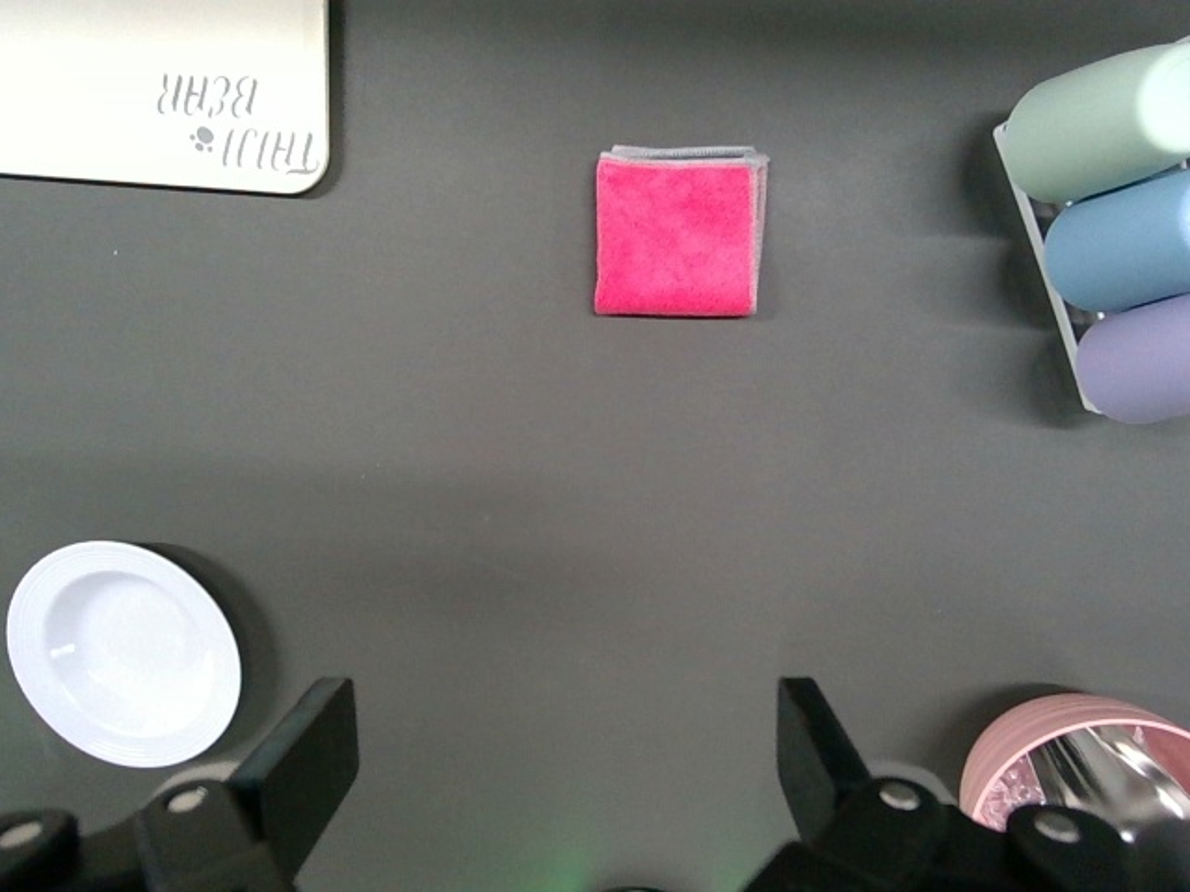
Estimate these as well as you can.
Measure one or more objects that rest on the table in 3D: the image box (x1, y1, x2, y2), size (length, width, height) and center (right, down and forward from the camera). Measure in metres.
pink cloth: [595, 147, 768, 318], [0.122, 0.118, 0.018], [0.063, -0.159, 0.537] m

